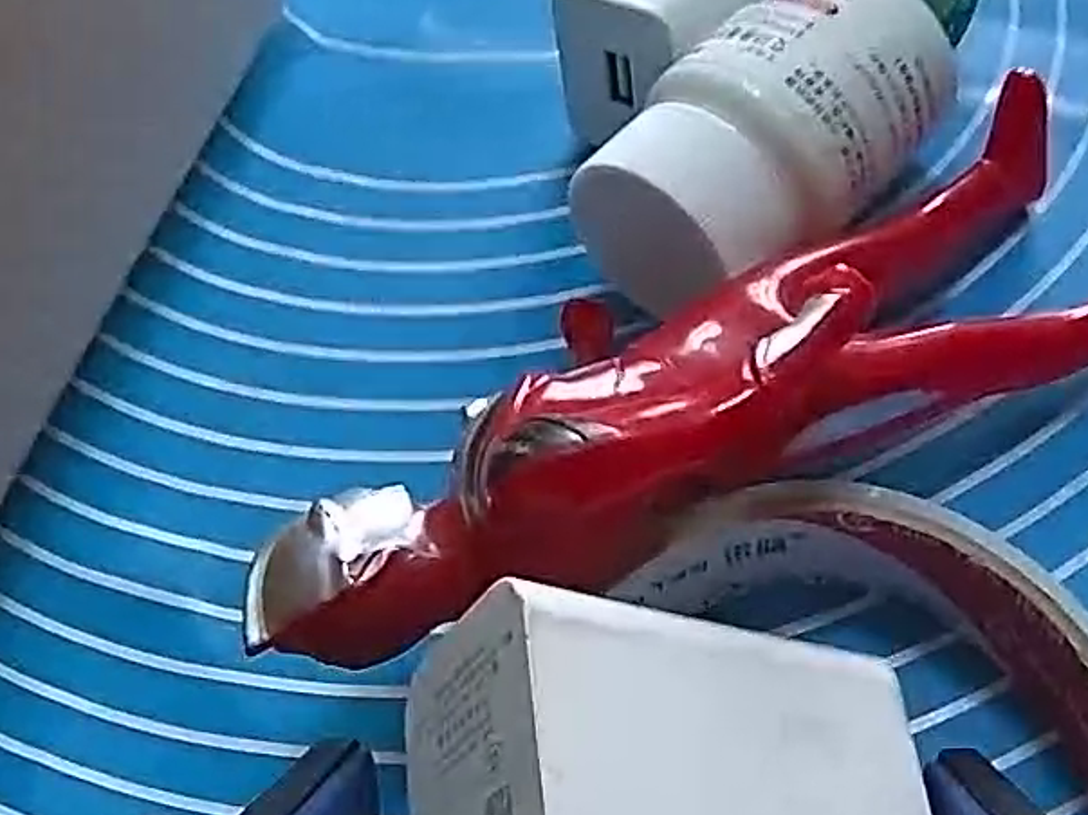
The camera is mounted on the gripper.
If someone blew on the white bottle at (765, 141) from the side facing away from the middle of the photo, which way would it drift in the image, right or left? left
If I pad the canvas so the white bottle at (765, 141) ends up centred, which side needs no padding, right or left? left
